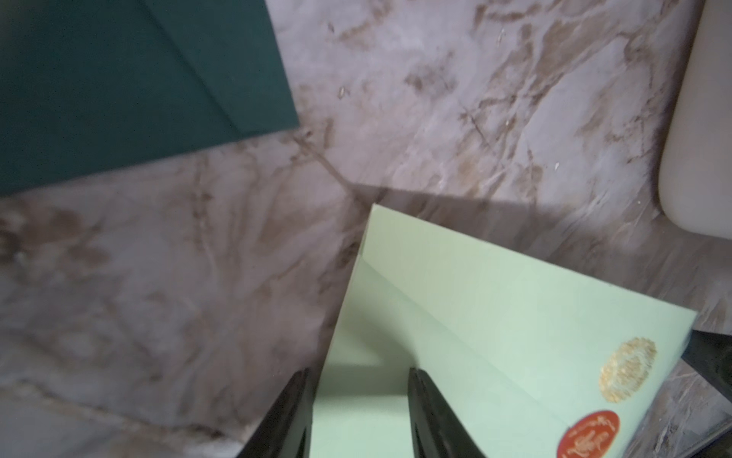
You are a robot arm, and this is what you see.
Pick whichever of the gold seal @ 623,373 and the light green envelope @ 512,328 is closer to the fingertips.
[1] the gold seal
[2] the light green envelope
2

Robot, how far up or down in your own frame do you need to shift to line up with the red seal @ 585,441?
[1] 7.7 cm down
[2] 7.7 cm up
1

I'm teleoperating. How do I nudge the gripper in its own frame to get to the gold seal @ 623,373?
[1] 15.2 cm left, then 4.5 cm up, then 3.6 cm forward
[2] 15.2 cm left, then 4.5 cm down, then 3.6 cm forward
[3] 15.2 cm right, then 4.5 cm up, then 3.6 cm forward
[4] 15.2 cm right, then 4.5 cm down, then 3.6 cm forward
4

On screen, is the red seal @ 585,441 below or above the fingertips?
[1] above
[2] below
2

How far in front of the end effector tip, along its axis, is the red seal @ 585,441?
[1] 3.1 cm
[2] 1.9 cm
2

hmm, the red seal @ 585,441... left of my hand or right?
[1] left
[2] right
2

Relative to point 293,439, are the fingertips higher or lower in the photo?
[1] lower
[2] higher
2

